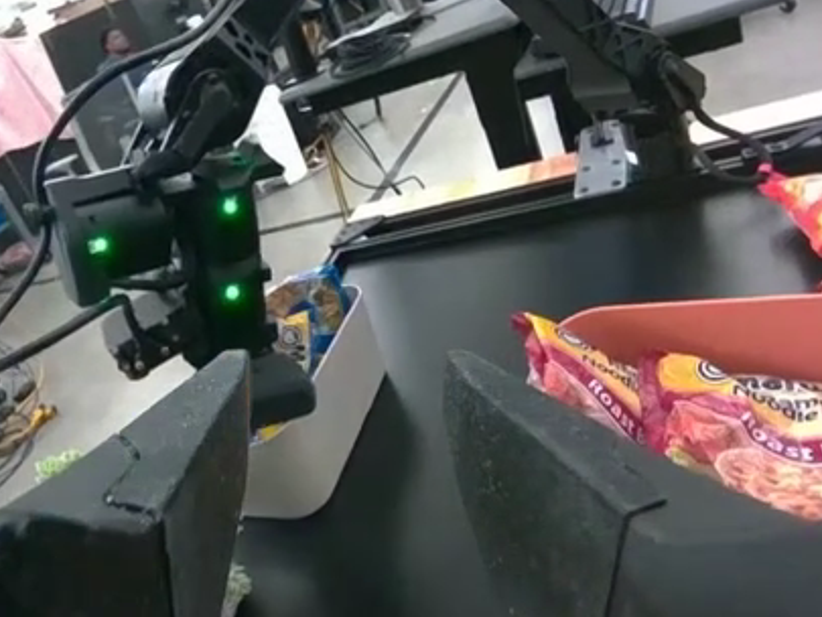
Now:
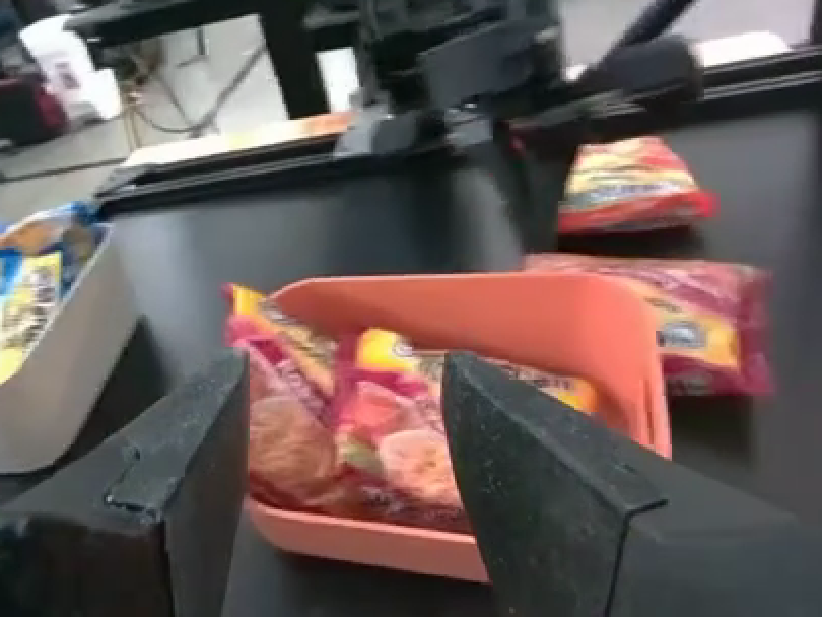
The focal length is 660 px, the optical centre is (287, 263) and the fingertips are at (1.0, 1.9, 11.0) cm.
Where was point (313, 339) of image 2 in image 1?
[613, 363]
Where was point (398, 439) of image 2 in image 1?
[732, 456]
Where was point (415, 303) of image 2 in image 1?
[712, 327]
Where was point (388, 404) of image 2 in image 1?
[714, 423]
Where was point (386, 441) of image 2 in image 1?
[720, 458]
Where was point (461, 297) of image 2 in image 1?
[764, 320]
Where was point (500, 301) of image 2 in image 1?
[809, 323]
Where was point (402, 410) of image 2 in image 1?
[730, 430]
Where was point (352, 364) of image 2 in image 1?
[658, 386]
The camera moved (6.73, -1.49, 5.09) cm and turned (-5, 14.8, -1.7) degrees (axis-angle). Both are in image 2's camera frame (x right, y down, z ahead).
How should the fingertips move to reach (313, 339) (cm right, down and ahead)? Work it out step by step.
Match in image 1: (613, 363)
Lens distortion: small
Corrected for the turn = (613, 363) rotated by (5, -14.8, 1.7) degrees = (417, 305)
Shift in x = 417 − 313 = 104 px
Pixels from centre = 417 − 287 = 130 px
Depth = (focal length × move right − pixels from centre × move ahead) ÷ shift = (660 × 6.73 − 130 × 5.09) ÷ 104 = (4441.8 − 661.7) ÷ 104 = 3780.1 ÷ 104 = 36.3 cm
Right of the camera = (x − centre x) × depth ÷ focal length = (313 − 287) × 36.3 ÷ 660 = 1.4 cm
Down from the camera = (y − centre y) × depth ÷ focal length = (339 − 263) × 36.3 ÷ 660 = 4.2 cm
Offset = (right, down, depth) − fingertips = (1.4, 4.2, 36.3) − (1.0, 1.9, 11.0) = (0.4, 2.3, 25.3) cm
Between the fingers? no
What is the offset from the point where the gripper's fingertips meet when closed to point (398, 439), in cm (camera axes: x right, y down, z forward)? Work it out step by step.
Match in image 1: (732, 456)
Lens distortion: small
Corrected for the turn = (732, 456) rotated by (5, -14.8, 1.7) degrees = (507, 384)
Shift in x = 507 − 398 = 109 px
Pixels from centre = 507 − 287 = 220 px
Depth = (focal length × move right − pixels from centre × move ahead) ÷ shift = (660 × 6.73 − 220 × 5.09) ÷ 109 = (4441.8 − 1119.8) ÷ 109 = 3322 ÷ 109 = 30.5 cm
Right of the camera = (x − centre x) × depth ÷ focal length = (398 − 287) × 30.5 ÷ 660 = 5.1 cm
Down from the camera = (y − centre y) × depth ÷ focal length = (439 − 263) × 30.5 ÷ 660 = 8.1 cm
Offset = (right, down, depth) − fingertips = (5.1, 8.1, 30.5) − (1.0, 1.9, 11.0) = (4.1, 6.2, 19.5) cm
Between the fingers? no
